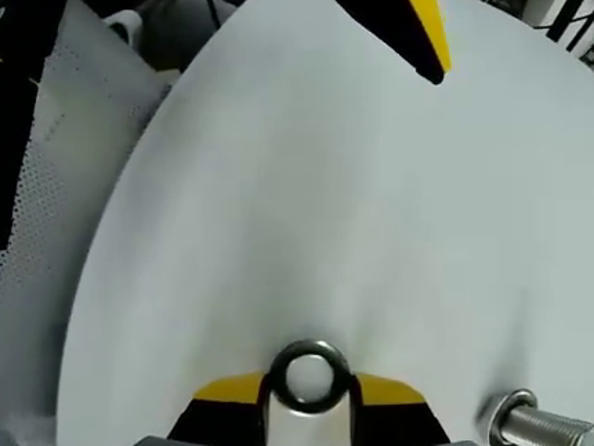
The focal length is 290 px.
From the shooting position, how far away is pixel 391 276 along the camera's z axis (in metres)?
0.130

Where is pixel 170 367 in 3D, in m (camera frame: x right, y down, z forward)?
(-0.061, 0.068, 0.118)

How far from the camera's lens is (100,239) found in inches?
5.61

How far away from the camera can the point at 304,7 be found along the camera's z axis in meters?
0.211

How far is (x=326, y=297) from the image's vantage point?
5.03 inches

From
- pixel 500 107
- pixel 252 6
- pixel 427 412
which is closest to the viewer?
pixel 427 412

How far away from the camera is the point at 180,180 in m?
0.152

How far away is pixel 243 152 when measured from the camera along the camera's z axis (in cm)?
15.6

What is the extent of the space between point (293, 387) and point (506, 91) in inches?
10.02

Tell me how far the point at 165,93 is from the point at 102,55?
57 millimetres

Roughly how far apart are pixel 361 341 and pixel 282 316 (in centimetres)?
3.7

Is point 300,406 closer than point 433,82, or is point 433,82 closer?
point 433,82

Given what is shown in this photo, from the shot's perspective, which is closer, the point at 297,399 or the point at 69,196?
the point at 297,399

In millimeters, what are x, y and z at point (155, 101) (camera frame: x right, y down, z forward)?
(-97, -86, 174)

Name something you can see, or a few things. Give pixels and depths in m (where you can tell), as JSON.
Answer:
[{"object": "washer", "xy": [310, 350], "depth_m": 0.119}, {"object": "bolt", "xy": [540, 430]}]

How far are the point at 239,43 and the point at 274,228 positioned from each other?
15.5 cm

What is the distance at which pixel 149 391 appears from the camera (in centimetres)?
11.4

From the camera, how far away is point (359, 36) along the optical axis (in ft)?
0.628
